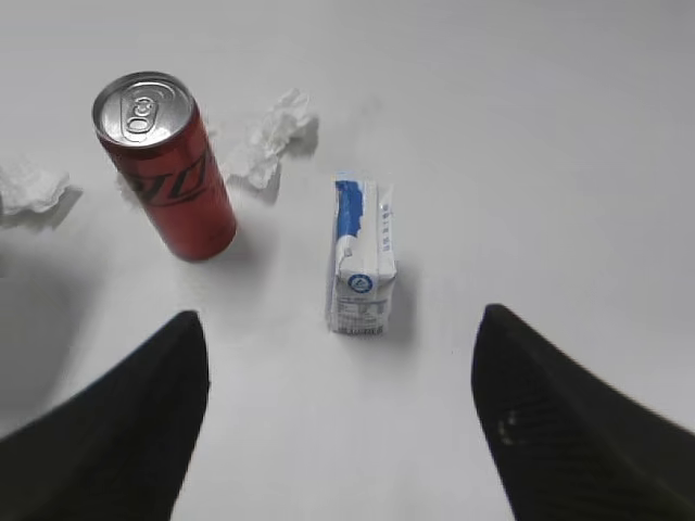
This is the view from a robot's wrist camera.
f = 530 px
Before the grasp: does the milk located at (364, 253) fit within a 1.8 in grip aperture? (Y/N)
Y
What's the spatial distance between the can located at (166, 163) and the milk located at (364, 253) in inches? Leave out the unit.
4.6
